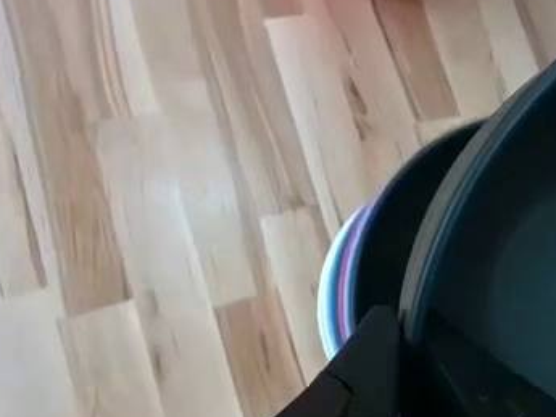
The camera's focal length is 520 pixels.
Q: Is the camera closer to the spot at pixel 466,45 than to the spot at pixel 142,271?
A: nope
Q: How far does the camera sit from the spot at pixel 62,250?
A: 34.1 cm
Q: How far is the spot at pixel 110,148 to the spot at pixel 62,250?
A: 7.1 cm
